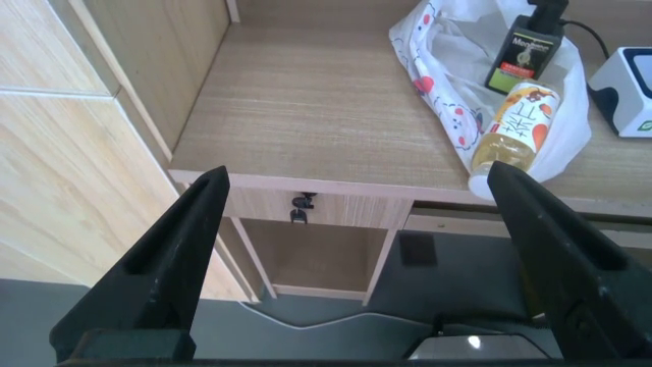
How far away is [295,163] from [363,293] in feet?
2.033

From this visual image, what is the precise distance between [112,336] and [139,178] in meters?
0.421

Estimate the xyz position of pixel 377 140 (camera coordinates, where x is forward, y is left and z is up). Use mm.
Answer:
(434, -67, 64)

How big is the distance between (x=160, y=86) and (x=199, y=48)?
0.121 meters

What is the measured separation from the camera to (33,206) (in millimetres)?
539

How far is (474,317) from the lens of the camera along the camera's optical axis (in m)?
0.992

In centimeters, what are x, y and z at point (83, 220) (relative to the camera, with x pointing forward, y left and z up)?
(56.8, 41.5, -5.2)

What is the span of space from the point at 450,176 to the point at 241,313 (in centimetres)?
80.8

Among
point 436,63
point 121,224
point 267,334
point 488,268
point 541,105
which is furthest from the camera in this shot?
point 488,268

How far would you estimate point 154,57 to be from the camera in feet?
1.197

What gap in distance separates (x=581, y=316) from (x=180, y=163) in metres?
0.412

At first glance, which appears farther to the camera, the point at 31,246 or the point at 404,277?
the point at 404,277

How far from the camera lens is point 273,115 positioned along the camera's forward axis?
454mm

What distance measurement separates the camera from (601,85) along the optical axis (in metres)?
0.466

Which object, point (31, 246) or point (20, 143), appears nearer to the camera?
point (20, 143)

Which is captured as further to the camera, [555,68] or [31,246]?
[31,246]

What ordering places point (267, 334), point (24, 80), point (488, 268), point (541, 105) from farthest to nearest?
point (488, 268) > point (267, 334) > point (541, 105) > point (24, 80)

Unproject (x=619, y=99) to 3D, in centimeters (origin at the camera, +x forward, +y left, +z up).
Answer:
(43.7, -38.6, 11.9)

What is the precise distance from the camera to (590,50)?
54.8 centimetres

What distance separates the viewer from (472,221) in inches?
19.21

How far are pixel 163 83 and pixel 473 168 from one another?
370mm

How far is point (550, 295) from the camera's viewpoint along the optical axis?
9.4 centimetres

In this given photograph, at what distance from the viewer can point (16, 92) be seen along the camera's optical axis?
0.324 m
